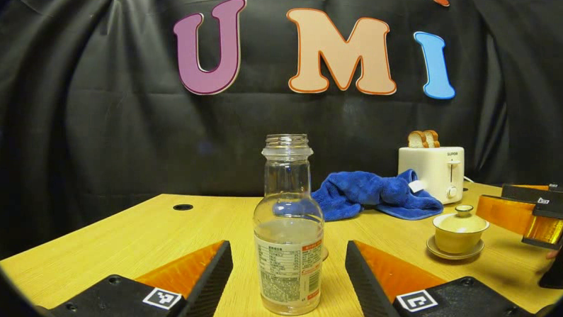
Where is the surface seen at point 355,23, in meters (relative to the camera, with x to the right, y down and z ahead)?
(0.237, -0.503, 0.593)

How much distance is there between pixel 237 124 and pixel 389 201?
0.453m

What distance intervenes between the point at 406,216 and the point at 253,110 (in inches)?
19.42

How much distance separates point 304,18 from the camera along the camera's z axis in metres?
0.593

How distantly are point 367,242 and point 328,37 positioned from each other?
63.6 cm

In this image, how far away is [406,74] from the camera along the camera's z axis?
613mm

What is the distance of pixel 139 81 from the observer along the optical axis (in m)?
0.603

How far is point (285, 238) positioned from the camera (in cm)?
15.3

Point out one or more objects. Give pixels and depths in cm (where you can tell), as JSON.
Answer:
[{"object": "wooden table", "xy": [136, 228], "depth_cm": 37.0}, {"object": "teacup", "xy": [461, 232], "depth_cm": 19.1}, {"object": "clear water bottle", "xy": [288, 235]}]

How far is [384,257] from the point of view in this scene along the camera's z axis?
4.50 inches

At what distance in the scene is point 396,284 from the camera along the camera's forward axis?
8.5 cm

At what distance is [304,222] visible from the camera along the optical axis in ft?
0.518

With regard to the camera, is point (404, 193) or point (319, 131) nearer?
point (404, 193)

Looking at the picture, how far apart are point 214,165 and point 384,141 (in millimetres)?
508

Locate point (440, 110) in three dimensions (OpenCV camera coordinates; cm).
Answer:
(52.2, -17.4, 60.2)

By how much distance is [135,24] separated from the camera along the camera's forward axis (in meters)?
0.565

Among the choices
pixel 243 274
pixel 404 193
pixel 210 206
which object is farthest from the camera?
pixel 210 206

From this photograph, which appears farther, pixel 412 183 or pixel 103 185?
pixel 103 185
